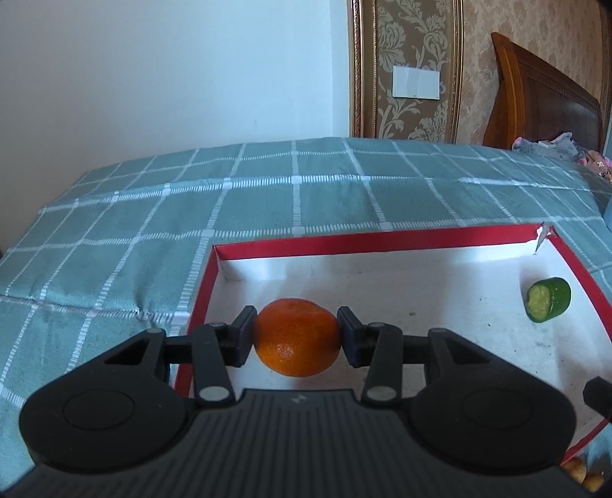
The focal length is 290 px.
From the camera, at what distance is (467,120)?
2.721 feet

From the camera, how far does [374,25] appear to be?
1.733 ft

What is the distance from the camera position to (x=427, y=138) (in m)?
0.767

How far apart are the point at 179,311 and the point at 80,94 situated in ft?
2.267

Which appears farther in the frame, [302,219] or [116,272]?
[302,219]

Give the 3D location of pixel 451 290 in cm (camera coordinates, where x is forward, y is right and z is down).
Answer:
(19.8, 11.9, 3.6)

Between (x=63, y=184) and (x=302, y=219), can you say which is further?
(x=63, y=184)

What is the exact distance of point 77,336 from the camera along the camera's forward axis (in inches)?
6.79

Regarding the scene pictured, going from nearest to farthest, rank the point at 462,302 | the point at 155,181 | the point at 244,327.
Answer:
the point at 244,327
the point at 462,302
the point at 155,181

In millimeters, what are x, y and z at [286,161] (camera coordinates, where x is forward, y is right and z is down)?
(414, -19, -123)

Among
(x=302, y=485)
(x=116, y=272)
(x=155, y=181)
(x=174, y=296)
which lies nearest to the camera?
(x=302, y=485)

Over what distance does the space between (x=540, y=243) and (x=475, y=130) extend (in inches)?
34.75

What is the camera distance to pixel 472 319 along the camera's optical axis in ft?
0.577

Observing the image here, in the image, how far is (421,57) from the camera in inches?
24.05

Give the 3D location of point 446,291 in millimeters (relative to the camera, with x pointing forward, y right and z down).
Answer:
(198, 115, 37)

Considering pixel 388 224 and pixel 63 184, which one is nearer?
pixel 388 224

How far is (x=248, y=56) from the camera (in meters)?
0.585

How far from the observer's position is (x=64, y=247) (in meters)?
0.269

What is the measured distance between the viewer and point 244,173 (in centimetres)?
38.8

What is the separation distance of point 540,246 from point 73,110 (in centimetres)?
94.0

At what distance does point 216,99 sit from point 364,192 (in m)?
0.506

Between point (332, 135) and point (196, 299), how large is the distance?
0.713m

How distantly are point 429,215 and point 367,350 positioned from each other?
237 mm
